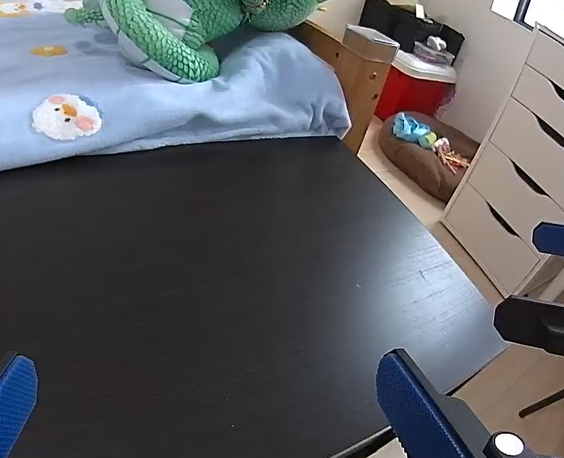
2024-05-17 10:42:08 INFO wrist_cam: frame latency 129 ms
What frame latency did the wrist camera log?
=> The logged frame latency was 129 ms.
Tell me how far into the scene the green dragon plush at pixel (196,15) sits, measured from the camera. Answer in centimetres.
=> approximately 52.0 centimetres
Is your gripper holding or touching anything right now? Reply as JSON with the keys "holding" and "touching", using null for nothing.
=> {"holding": null, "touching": null}
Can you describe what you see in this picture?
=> An empty dark tabletop stands beside a bed with a light blue blanket and a green scaly plush toy, with a set of pale drawers, a brown cushion and a red container further back.
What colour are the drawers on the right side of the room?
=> White or cream
